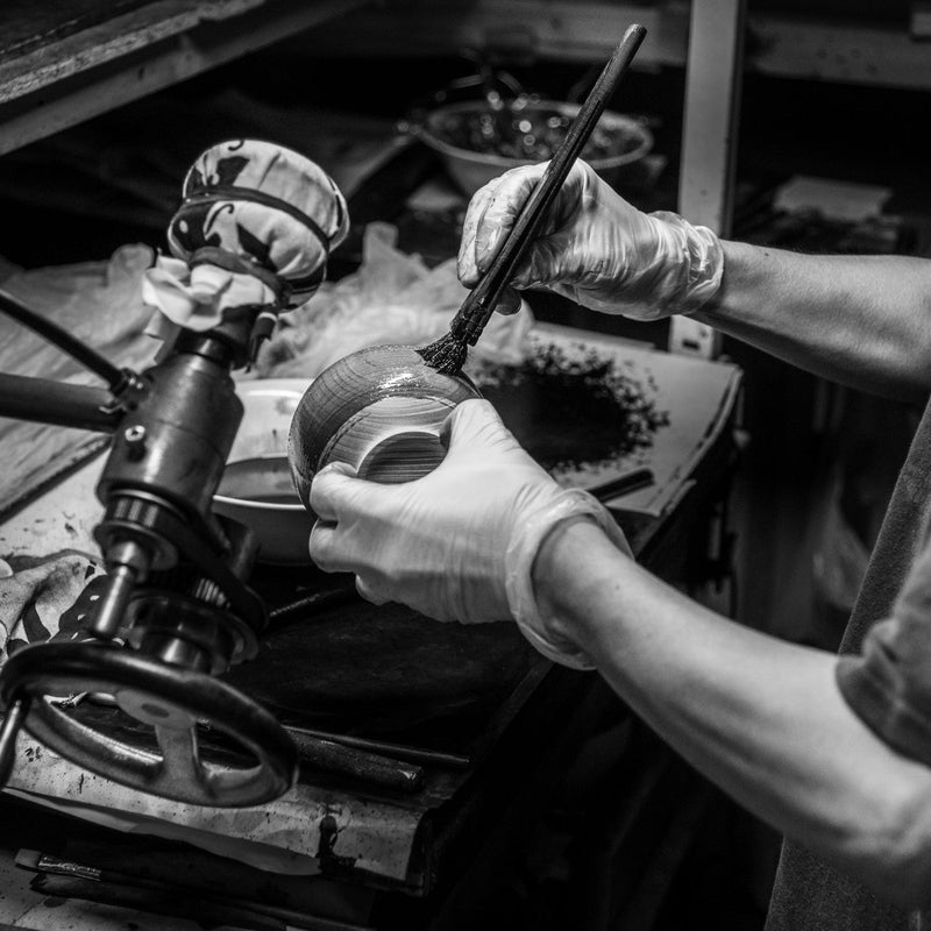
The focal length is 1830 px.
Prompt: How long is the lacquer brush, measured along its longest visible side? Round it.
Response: 24 centimeters

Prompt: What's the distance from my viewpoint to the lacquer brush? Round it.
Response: 109 centimeters

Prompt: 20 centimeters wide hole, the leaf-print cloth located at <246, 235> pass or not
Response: yes

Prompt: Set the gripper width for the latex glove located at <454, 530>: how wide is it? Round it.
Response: 12 centimeters

